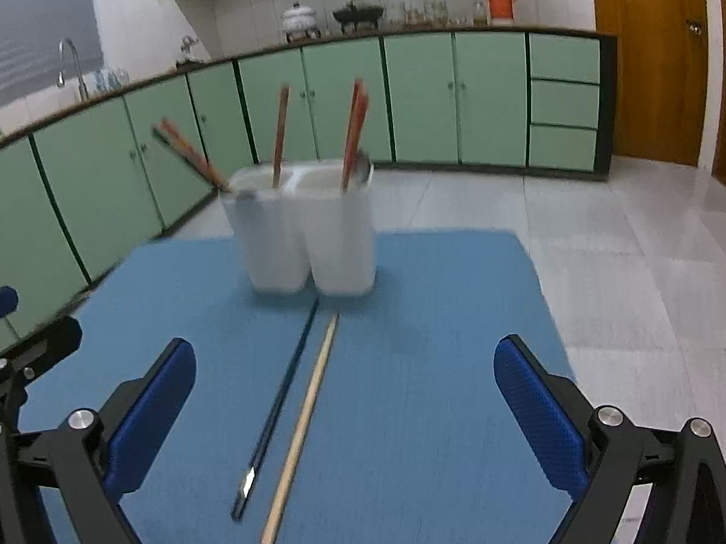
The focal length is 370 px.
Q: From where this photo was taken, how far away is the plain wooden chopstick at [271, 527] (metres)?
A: About 0.178m.
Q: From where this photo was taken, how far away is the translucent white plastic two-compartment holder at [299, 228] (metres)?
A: About 0.360m.
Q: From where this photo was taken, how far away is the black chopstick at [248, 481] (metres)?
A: About 0.213m.
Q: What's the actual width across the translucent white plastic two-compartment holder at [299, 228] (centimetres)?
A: About 13.8cm.
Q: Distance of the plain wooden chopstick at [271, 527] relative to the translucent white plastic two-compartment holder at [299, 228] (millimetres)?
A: About 263mm.
